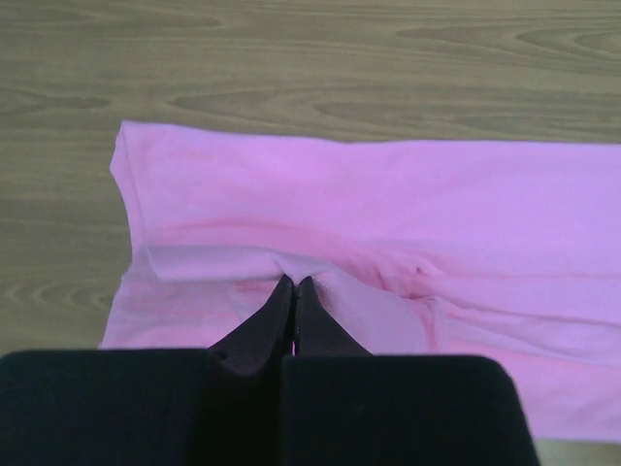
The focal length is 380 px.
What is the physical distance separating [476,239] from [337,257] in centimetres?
11.0

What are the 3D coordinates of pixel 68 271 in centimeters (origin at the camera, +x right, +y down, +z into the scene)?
(-20.0, 2.7, 30.7)

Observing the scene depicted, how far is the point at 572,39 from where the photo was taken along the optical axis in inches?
12.09

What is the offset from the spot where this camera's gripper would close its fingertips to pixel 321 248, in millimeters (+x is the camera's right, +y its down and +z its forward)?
(13, -11, 151)

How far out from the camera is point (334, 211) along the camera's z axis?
30.3 centimetres

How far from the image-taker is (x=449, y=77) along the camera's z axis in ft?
1.011

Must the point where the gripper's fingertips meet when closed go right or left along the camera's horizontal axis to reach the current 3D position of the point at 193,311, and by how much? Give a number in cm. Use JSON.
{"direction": "left", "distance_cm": 8.0}

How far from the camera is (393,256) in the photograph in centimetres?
29.7

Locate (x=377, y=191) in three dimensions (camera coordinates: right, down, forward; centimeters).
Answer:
(5.2, -3.7, 30.3)

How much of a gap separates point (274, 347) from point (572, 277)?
0.972 ft

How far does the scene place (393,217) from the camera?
301mm

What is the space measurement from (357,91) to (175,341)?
0.239m

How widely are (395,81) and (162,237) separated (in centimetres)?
22.8

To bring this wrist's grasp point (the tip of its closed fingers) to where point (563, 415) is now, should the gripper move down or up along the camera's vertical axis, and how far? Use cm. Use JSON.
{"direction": "down", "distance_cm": 11.5}

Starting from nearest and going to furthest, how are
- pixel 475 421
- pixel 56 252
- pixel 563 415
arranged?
pixel 475 421 < pixel 563 415 < pixel 56 252

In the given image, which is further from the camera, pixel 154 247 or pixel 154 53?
pixel 154 53

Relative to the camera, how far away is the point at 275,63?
315 millimetres

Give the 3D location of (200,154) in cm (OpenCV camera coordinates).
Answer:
(-9.2, -6.8, 31.0)

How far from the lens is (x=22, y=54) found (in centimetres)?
32.3

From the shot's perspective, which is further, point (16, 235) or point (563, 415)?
point (16, 235)

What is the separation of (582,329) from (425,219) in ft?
0.475

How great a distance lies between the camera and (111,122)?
316mm

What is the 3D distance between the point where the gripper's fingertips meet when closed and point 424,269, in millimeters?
173

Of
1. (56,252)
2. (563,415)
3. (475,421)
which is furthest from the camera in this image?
(56,252)

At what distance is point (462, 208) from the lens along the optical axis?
0.982ft

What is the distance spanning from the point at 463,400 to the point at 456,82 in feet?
1.074

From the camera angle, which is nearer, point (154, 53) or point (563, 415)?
point (563, 415)
